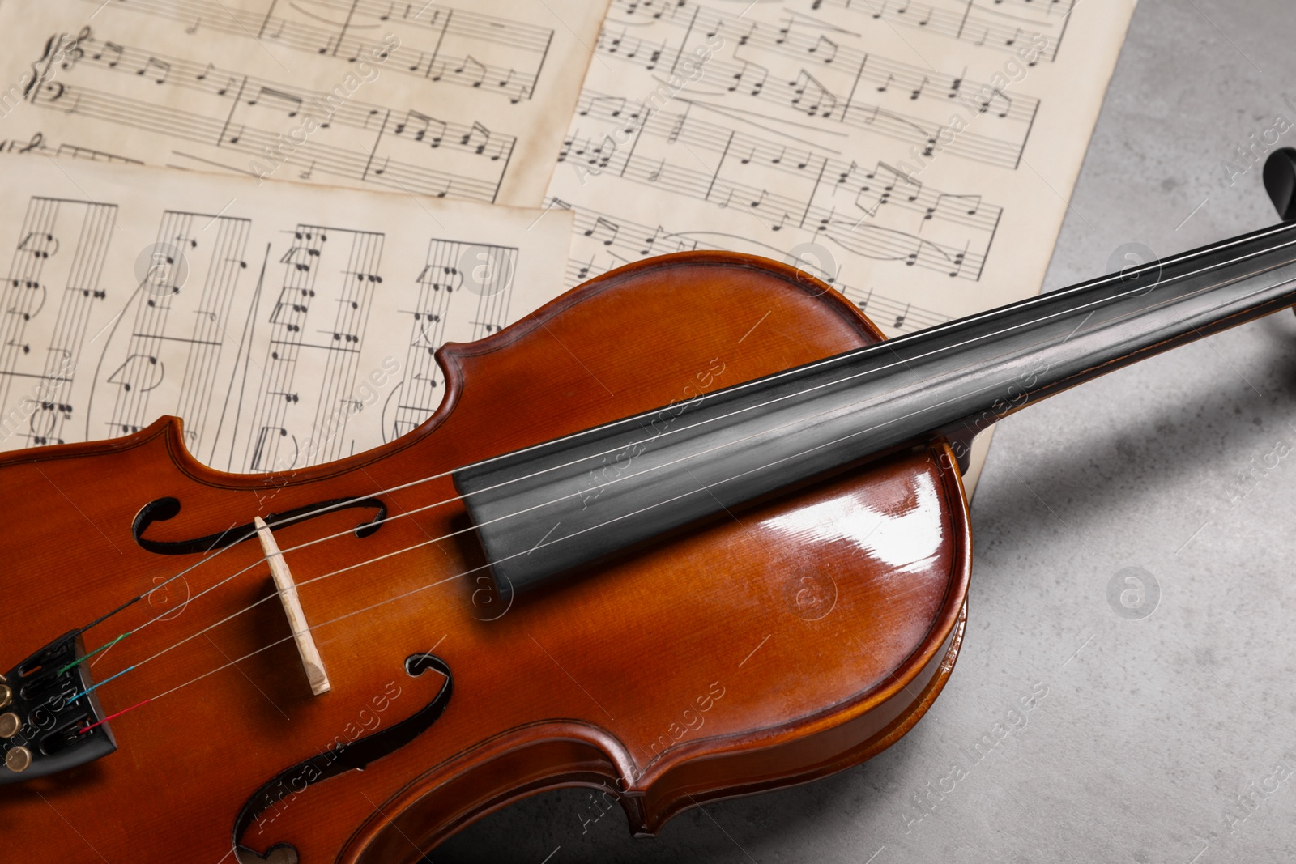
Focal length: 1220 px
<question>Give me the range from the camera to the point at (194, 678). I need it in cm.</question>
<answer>26.6 centimetres</answer>
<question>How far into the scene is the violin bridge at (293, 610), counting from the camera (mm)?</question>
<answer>264 millimetres</answer>
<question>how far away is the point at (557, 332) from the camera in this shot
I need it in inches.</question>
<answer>12.3 inches</answer>
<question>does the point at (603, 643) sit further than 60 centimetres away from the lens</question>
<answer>nope</answer>
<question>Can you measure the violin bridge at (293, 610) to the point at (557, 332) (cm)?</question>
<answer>9.6 centimetres</answer>
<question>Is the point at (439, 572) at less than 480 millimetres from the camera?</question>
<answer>yep</answer>
